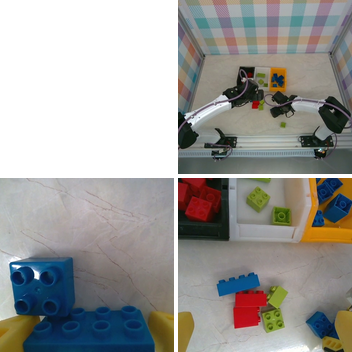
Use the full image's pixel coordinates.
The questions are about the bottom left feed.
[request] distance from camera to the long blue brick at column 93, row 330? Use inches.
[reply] 2.7 in
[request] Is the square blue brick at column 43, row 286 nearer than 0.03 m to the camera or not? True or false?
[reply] false
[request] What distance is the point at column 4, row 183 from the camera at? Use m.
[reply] 0.090 m
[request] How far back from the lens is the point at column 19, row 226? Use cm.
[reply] 9.4 cm
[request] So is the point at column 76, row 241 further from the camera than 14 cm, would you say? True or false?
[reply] false
